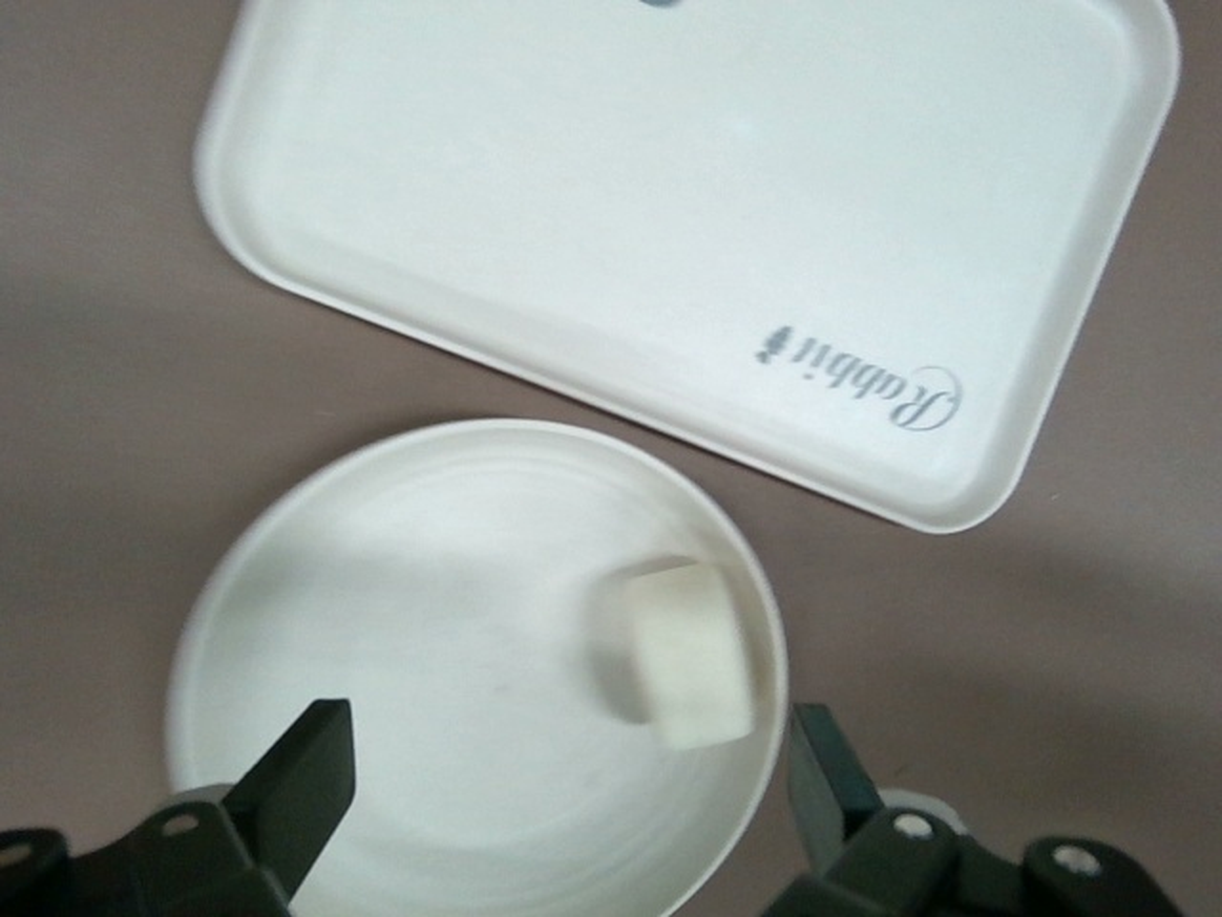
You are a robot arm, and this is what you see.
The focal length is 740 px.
- the bun located at 678,650 real width: 1.6 inches
- length estimate for the bun located at 678,650: 2.4 inches
